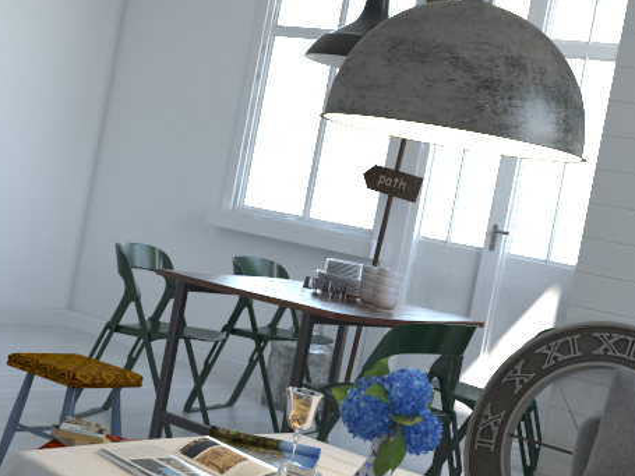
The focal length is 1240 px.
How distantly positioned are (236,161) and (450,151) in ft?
5.80

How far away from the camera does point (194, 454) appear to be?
3.00m

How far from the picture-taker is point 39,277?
9982mm

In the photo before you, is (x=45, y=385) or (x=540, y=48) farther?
(x=45, y=385)

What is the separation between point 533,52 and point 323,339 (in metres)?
5.09

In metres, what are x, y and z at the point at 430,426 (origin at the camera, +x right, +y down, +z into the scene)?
(0.25, 0.42, 2.77)

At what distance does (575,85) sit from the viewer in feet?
8.89

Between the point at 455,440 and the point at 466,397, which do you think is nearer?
the point at 455,440

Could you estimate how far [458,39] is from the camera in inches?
102

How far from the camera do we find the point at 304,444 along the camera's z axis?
353 centimetres

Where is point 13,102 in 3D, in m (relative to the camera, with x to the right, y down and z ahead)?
(-2.36, -1.05, 9.43)

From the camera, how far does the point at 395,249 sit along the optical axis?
8.61m

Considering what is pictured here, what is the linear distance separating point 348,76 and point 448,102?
0.88 ft

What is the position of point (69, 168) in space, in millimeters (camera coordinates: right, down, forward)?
(-2044, -574, 10051)

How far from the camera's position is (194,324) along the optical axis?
9.55 meters

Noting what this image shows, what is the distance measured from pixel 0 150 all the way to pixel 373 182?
2.98 meters

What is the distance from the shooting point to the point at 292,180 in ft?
30.3

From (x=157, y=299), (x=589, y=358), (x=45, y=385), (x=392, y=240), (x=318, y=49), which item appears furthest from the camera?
(x=157, y=299)

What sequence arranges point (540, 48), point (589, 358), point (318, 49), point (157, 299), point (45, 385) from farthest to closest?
point (157, 299), point (45, 385), point (318, 49), point (589, 358), point (540, 48)

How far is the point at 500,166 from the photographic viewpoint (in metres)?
8.23

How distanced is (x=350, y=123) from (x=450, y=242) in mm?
5524

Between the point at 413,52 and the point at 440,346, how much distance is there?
114 inches
